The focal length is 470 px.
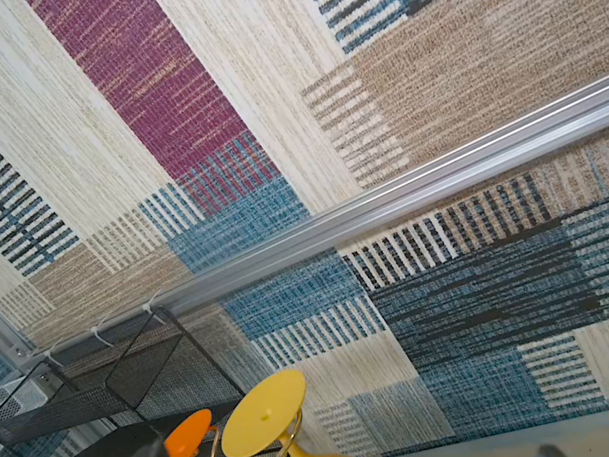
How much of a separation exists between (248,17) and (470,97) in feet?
0.772

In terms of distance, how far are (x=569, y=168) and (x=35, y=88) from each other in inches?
24.32

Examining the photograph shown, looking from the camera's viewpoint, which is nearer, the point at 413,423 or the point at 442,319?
the point at 442,319

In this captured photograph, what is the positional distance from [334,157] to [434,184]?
0.447 ft

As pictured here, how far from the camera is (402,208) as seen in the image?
17.84 inches

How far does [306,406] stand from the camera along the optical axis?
760 mm

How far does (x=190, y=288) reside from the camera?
61.9 centimetres

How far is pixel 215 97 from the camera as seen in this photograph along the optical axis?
20.90 inches

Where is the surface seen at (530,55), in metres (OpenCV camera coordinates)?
(0.211, -0.151, 0.414)

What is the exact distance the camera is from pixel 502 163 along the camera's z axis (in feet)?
1.289

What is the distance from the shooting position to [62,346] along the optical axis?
0.786 metres

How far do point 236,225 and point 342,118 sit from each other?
0.206 meters

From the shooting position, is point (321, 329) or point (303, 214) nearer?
point (303, 214)

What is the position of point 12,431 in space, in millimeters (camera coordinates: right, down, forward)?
(-410, 268, 724)

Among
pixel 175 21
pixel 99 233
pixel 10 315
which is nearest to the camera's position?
pixel 175 21

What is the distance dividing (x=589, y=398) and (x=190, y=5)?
25.38 inches

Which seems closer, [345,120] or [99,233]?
[345,120]

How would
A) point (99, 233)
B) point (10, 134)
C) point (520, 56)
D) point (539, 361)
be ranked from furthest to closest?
point (99, 233) → point (10, 134) → point (539, 361) → point (520, 56)

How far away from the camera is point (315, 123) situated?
0.514 metres

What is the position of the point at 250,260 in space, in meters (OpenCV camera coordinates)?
(-0.060, 0.034, 0.559)

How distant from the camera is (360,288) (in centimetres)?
61.9

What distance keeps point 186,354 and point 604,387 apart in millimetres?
606

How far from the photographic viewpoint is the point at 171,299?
644 millimetres
